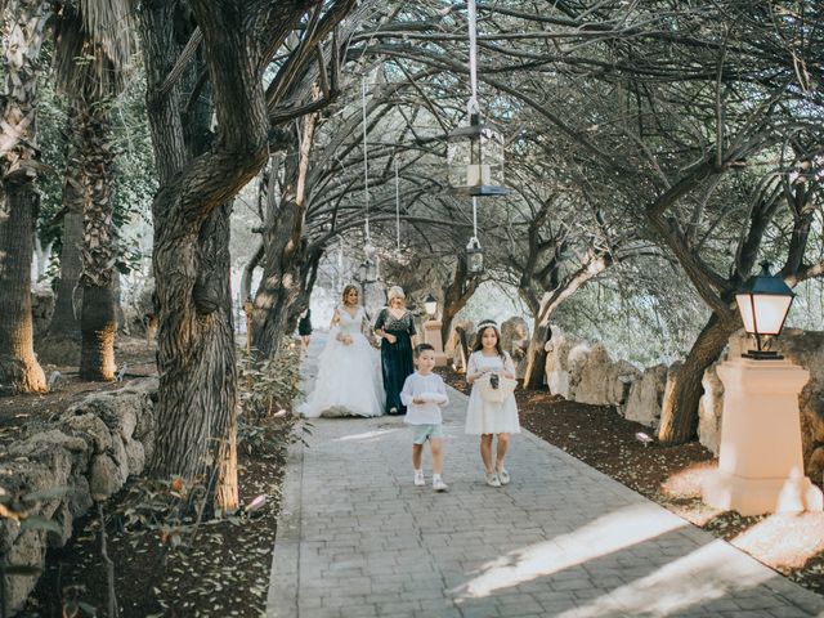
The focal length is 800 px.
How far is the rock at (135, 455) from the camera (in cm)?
764.8
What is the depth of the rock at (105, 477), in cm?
643.0
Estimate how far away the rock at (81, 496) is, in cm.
602.9
